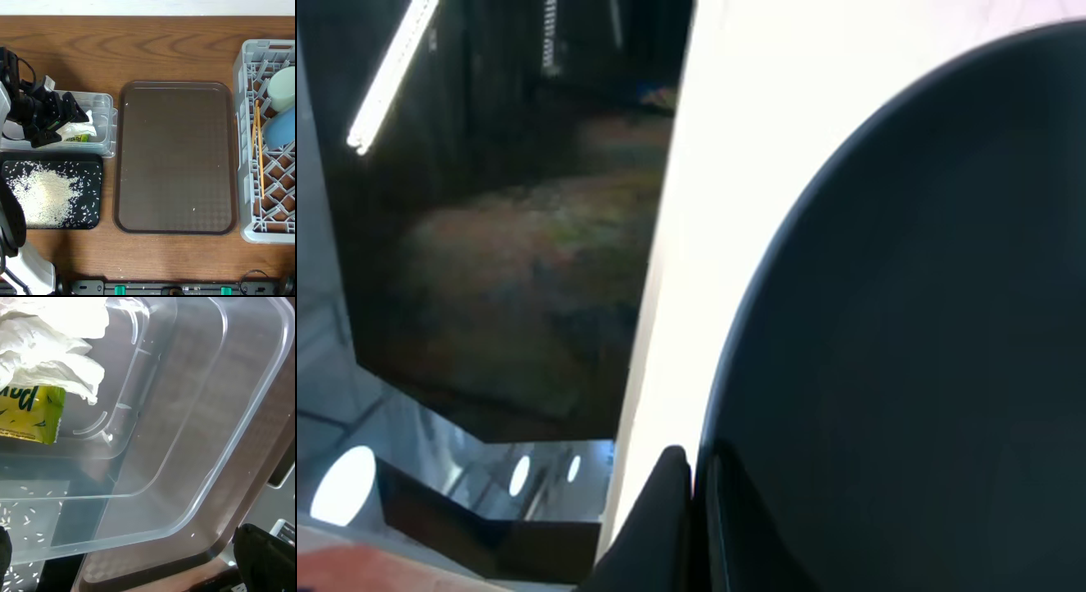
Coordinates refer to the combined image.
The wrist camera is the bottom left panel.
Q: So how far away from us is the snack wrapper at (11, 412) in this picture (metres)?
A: It's 0.142 m away.
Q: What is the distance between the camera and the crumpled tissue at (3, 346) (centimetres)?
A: The depth is 11.6 cm.
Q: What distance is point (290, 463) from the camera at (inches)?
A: Point (290, 463) sits about 16.6 in away.
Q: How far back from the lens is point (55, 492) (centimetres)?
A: 22.0 cm from the camera.
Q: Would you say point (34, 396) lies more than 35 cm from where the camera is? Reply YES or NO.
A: NO.
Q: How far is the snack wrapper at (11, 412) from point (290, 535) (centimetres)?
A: I get 42.8 cm.
